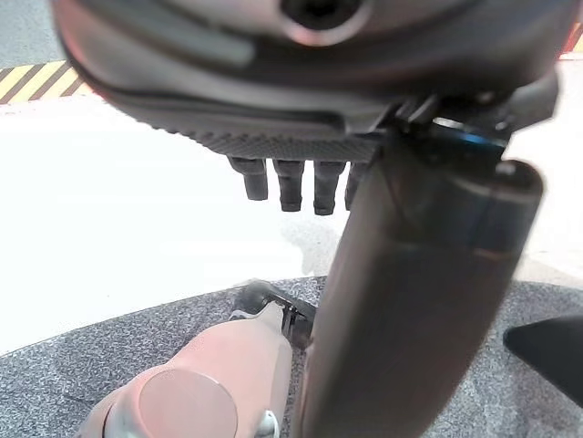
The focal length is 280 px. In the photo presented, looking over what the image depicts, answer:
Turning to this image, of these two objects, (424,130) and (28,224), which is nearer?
(424,130)

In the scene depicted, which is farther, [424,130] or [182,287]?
[182,287]

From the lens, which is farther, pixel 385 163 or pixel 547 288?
pixel 547 288

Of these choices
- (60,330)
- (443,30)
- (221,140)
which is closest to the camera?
(443,30)

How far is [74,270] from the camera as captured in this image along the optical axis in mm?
486

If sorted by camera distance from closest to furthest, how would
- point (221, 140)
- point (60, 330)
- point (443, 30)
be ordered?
point (443, 30)
point (221, 140)
point (60, 330)

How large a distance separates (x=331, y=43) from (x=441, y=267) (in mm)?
56

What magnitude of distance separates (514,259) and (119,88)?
0.11 metres

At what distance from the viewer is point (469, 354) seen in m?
0.08

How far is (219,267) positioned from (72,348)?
0.27 metres

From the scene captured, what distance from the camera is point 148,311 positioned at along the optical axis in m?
0.48

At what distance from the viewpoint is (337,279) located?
0.259ft

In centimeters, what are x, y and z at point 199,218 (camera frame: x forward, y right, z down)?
(51.4, -19.4, -2.1)

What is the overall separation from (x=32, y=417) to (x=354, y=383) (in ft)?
2.13

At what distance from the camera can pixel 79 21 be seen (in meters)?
0.06

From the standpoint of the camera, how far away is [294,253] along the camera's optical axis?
1.689 feet

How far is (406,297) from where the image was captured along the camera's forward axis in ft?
0.21

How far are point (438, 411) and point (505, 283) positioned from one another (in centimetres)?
5.1

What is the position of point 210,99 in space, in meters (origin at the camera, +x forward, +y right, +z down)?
(0.069, -0.023, -0.033)

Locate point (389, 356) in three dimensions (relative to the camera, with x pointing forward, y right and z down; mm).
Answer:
(72, 22, 33)

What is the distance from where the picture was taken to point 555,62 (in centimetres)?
7.1

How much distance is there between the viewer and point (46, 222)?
1.623ft

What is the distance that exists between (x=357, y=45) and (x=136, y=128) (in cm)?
59.7
